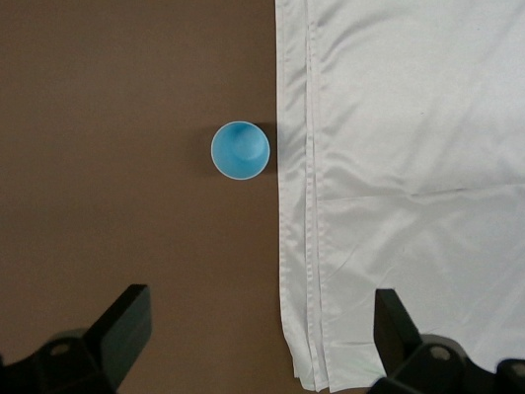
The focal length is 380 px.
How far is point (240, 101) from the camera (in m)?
0.570
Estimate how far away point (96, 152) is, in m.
0.585
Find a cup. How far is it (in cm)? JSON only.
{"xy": [241, 150], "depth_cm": 58.1}
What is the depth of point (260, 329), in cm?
62.7
